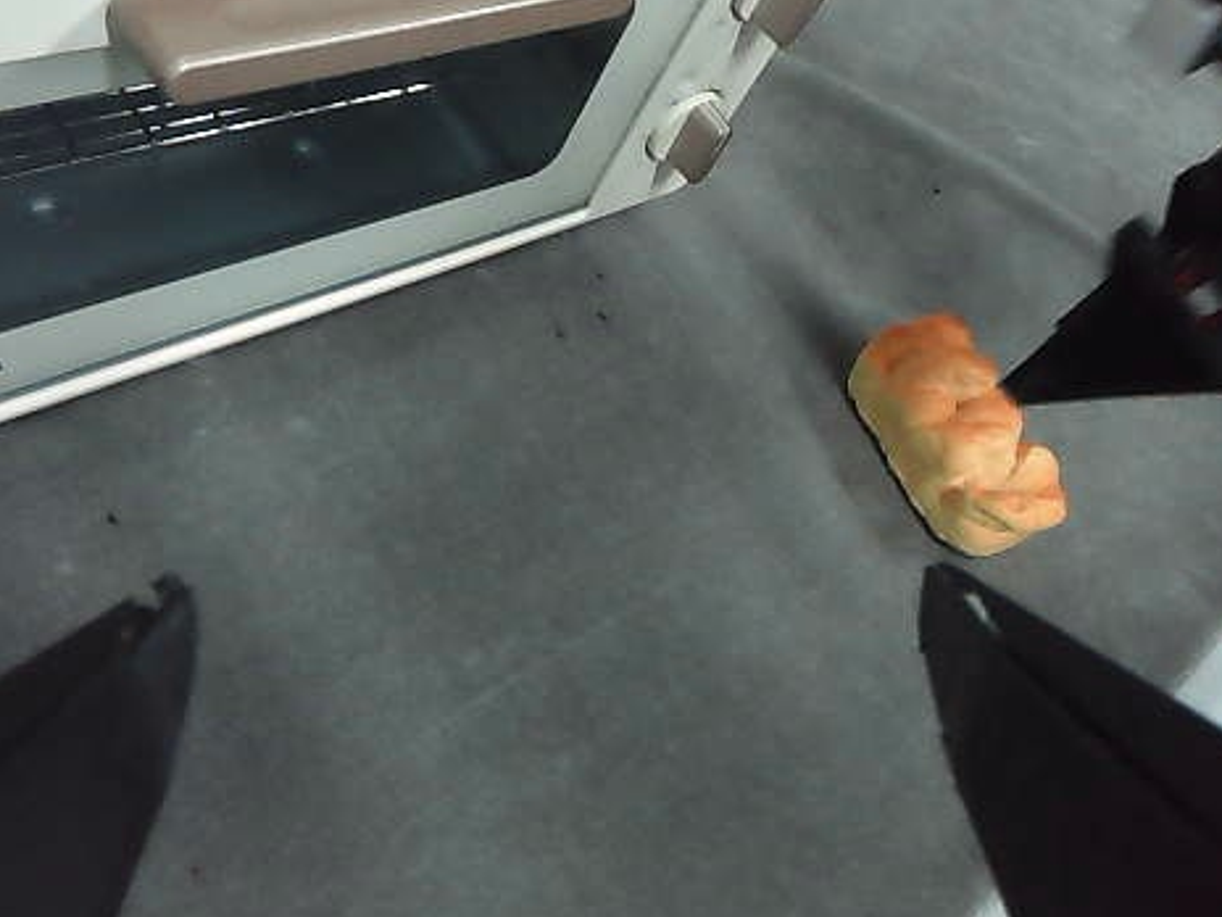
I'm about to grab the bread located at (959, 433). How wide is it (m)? approximately 0.057 metres
